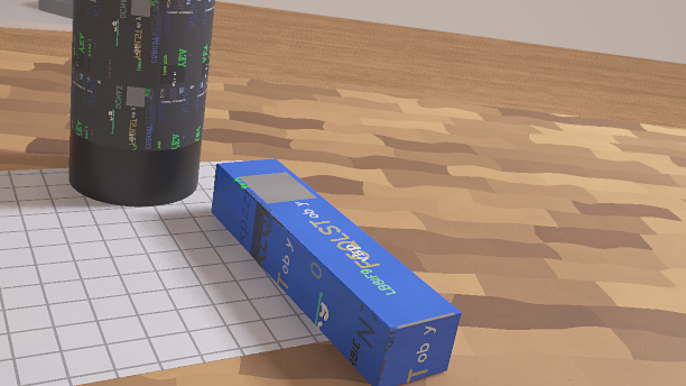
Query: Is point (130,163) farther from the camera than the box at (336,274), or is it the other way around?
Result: point (130,163)
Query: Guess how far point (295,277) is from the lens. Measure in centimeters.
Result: ~43.0cm
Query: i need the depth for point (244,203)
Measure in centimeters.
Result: ~47.5cm
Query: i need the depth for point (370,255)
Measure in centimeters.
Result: ~42.2cm
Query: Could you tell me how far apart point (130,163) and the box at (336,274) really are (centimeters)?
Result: ~17.8cm
